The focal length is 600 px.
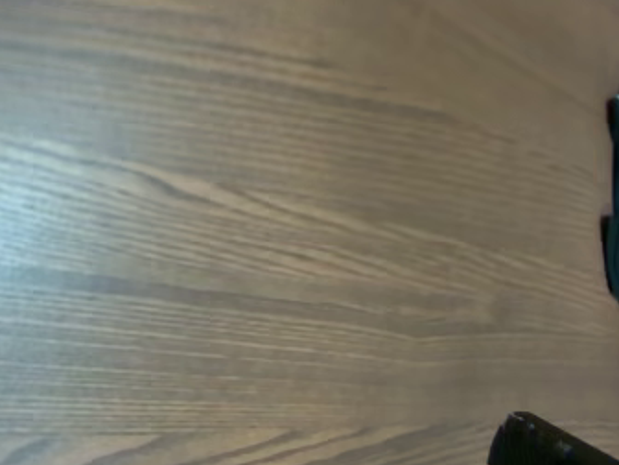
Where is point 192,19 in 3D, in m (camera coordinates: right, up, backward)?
(-0.080, 0.146, -0.401)

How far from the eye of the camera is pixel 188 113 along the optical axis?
0.392 metres

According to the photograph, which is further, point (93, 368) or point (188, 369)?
point (188, 369)

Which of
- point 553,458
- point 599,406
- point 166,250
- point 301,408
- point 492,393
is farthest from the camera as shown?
point 599,406

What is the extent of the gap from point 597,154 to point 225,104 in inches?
21.89

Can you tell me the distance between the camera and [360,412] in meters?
0.476

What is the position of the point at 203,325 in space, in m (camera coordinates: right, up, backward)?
(-0.070, -0.061, -0.386)

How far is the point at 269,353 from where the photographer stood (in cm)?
42.1

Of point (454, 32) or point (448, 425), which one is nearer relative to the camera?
point (448, 425)

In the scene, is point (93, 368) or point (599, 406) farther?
point (599, 406)

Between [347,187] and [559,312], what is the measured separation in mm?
335

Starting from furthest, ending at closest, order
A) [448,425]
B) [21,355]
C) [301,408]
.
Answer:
[448,425] → [301,408] → [21,355]

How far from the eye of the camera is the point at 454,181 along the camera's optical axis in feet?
1.929

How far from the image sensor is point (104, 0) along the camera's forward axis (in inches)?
14.04

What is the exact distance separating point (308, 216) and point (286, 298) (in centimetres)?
6.5

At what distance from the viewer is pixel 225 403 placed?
39.3cm

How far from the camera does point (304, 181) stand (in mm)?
459

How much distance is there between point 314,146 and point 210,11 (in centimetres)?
12.7

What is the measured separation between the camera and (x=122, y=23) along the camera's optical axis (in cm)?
36.4

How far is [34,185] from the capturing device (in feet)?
1.040

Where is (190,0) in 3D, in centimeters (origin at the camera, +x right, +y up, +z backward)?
(-8.2, 15.9, -40.1)

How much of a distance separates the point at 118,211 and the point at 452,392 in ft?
1.145

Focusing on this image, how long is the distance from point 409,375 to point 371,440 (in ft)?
0.219
